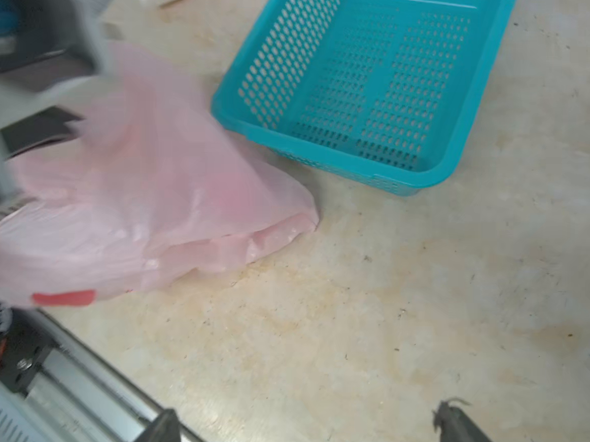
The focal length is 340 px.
Please give distance of the surface at 504,291 from the surface at 336,259. Use a full sentence.
Answer: The estimated distance from the surface at 336,259 to the surface at 504,291 is 169 mm.
Please give distance of the surface at 445,252 from the table at 463,292. Use a full sentence.
Answer: The estimated distance from the table at 463,292 to the surface at 445,252 is 41 mm.
Please give distance of the surface at 364,110 from the surface at 262,309. Use a full sentence.
Answer: The estimated distance from the surface at 262,309 to the surface at 364,110 is 255 mm.
Please give distance of the surface at 259,340 from the surface at 208,302. Use a full sentence.
Answer: The estimated distance from the surface at 208,302 to the surface at 259,340 is 77 mm.
the table at 463,292 further than 200 mm from cam
Return a boolean.
Answer: True
Compare the surface at 208,302 with the surface at 445,252: which one is closer to the camera? Use a full sentence.
Answer: Looking at the surface at 208,302 and the surface at 445,252, what sits nearer the lens is the surface at 445,252.
Which is closer: the surface at 504,291, the surface at 364,110? Use a full sentence.
Answer: Weighing the surface at 504,291 against the surface at 364,110 for camera distance, the nearer is the surface at 504,291.
